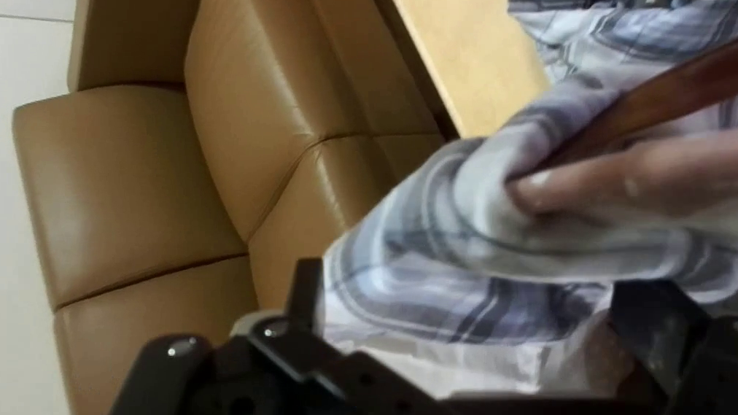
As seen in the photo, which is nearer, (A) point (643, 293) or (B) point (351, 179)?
(A) point (643, 293)

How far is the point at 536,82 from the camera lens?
0.64 metres

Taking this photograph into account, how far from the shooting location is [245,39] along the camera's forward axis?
1199mm

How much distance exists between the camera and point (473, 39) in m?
0.70

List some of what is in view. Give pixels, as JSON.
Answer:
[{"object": "brown handle", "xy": [711, 83]}]

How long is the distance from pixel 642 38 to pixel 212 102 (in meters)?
1.16

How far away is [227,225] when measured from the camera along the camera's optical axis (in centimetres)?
141.6

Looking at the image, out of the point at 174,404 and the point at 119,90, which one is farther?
the point at 119,90

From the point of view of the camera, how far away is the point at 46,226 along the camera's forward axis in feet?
4.43

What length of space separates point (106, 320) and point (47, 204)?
35.3cm

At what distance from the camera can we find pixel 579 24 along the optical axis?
45.4 cm

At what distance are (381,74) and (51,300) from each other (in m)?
0.96

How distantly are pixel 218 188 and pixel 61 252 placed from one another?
406 mm

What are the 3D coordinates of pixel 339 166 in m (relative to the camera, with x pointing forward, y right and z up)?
(1.033, -0.057, 0.078)

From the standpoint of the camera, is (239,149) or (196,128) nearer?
(239,149)

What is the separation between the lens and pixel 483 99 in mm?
698

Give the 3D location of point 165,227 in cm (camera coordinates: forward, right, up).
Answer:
(136.5, -51.9, -5.3)

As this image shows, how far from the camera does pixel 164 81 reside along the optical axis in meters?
1.58
